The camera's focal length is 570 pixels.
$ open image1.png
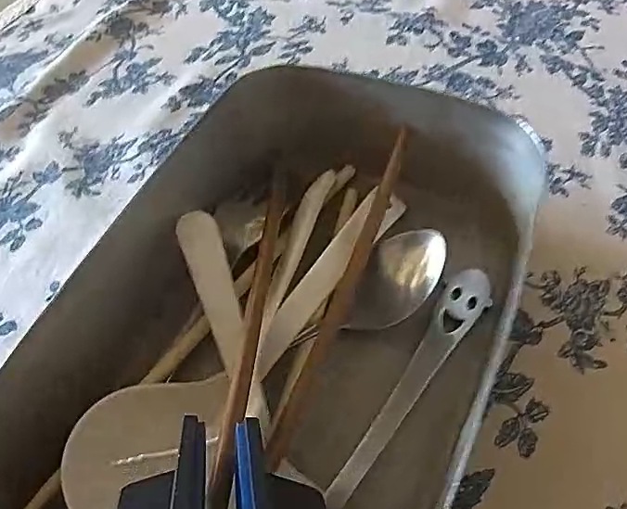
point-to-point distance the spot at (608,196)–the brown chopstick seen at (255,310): 178 mm
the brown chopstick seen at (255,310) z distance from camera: 187 mm
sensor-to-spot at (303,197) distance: 229 mm
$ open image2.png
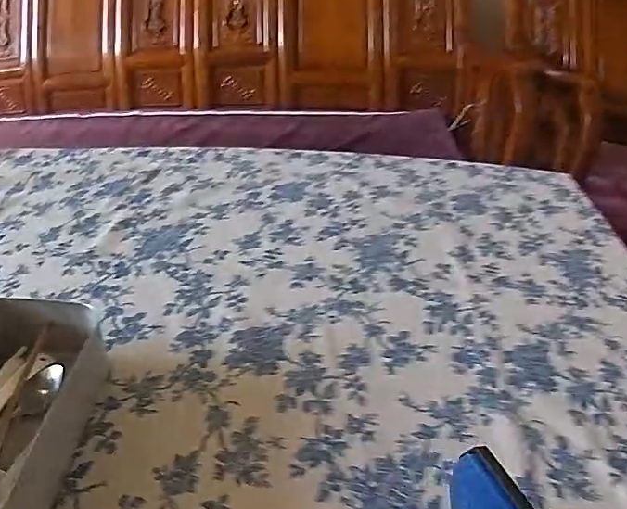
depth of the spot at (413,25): 1377 mm
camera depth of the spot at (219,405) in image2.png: 402 mm
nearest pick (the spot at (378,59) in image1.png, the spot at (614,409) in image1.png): The spot at (614,409) in image1.png
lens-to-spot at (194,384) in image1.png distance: 175 mm
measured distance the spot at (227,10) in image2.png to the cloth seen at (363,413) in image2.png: 1275 mm
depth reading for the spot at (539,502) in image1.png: 163 mm
